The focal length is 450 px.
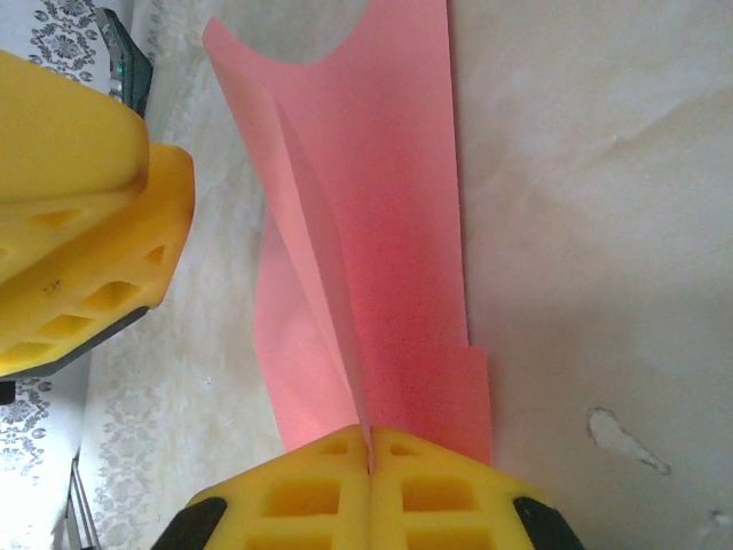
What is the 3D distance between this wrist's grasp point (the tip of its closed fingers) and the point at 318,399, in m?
0.040

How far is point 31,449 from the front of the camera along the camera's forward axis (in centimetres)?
55.9

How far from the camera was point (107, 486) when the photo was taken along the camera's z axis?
38.8 cm

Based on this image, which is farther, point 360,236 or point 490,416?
point 360,236

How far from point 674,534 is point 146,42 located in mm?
580

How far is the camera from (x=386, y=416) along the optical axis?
108 mm

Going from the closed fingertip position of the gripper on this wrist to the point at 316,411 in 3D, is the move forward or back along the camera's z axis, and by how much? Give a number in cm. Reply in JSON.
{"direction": "forward", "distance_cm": 3.7}

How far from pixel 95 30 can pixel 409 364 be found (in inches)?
28.77

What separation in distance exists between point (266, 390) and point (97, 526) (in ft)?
1.196

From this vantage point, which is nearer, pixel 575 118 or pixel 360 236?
pixel 575 118

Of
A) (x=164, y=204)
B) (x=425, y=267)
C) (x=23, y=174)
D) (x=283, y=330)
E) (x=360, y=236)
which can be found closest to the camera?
(x=23, y=174)

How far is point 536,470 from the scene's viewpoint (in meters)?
0.077

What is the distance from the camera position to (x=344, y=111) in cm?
13.5

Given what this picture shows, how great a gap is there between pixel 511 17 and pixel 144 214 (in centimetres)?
8.2

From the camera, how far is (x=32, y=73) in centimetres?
6.5

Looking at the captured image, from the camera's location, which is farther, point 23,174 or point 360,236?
point 360,236

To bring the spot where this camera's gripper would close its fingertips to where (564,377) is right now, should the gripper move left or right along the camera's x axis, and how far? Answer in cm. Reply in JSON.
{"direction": "right", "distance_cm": 3.2}

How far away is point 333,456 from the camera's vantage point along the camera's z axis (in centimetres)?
7.7

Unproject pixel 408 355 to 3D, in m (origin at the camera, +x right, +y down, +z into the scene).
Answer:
(0.010, 0.018, 0.105)

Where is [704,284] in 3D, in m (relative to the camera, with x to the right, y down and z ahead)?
(0.046, 0.001, 0.060)

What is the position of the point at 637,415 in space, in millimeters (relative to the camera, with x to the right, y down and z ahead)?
(40, 20, 65)

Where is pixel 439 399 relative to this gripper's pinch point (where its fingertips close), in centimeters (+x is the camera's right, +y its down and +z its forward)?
(1.5, -1.0, 0.3)

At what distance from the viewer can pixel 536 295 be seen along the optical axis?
80mm

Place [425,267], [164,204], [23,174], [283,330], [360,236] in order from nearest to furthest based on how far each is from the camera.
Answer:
1. [23,174]
2. [164,204]
3. [425,267]
4. [360,236]
5. [283,330]

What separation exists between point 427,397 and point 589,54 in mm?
73

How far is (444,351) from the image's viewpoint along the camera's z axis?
0.096m

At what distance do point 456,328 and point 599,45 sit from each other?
0.188ft
